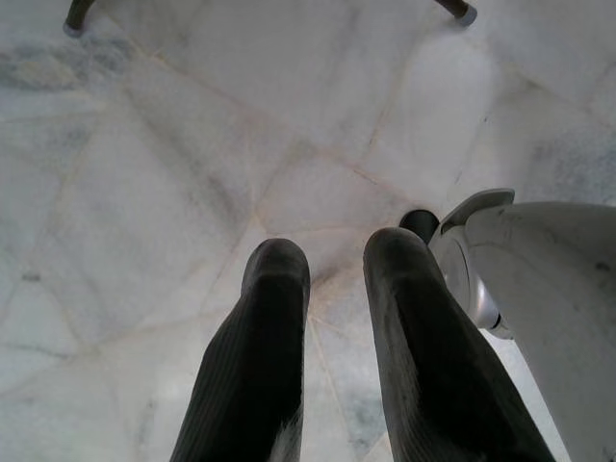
[request] How much distance separates the camera from the point at (98, 374) (cm)? Tell me briefly.
[reply] Somewhere near 68 cm.
[request] How far does the point at (47, 422) sit from the white floor at pixel (192, 145) (cm)? Tell me briefly.
[reply] Straight line: 55 cm.
[request] please estimate depth for the white floor at pixel (192, 145)
Give it in cm. Tell me briefly.
[reply] It's 63 cm away.
[request] i need the depth for the point at (603, 182)
Give it in cm. Tell me briefly.
[reply] 60 cm.
